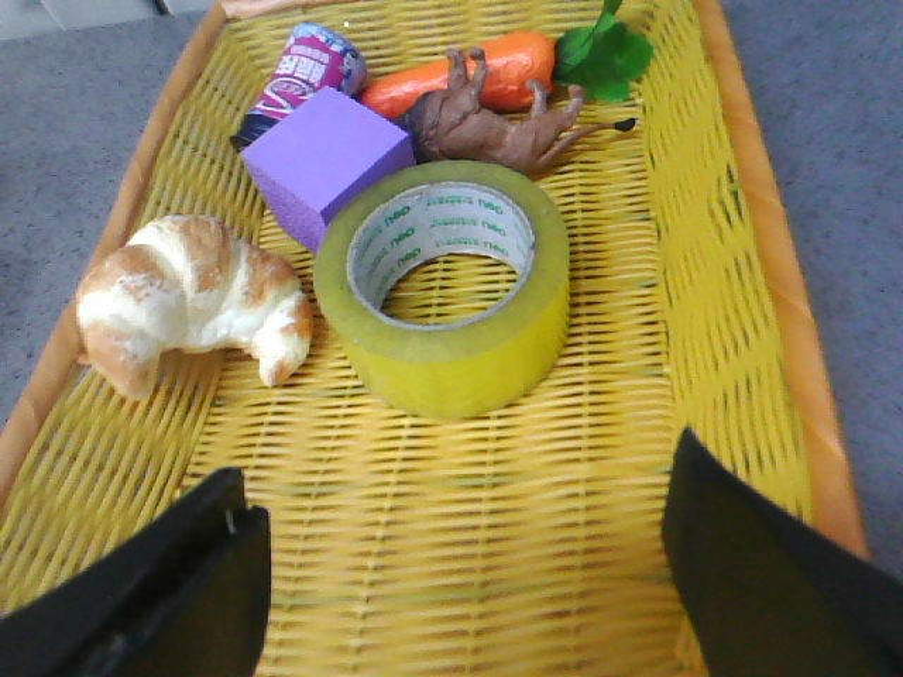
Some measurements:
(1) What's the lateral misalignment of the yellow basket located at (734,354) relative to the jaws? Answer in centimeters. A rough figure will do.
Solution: It's 10 cm to the right.
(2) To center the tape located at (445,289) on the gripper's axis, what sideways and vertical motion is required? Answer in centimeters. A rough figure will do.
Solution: The in-plane displacement from the gripper axis to the tape located at (445,289) amounts to 1 cm to the left and 4 cm down.
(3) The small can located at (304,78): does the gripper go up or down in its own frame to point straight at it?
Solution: Move the gripper up.
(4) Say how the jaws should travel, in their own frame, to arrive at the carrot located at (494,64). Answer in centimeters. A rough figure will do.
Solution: Go 2 cm to the right, 7 cm up and 30 cm forward.
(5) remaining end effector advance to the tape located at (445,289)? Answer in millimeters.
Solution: 237 mm or so.
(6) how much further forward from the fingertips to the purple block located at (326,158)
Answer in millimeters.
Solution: 233 mm in the pointing direction.
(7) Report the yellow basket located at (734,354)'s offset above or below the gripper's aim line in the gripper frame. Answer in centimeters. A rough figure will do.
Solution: You'd move 3 cm down.
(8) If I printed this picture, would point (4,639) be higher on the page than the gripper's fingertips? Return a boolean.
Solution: False.
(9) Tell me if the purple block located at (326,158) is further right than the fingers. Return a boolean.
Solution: false
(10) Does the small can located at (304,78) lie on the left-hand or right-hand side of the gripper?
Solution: My answer: left.
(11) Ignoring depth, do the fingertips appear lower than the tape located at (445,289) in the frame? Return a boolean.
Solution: True.
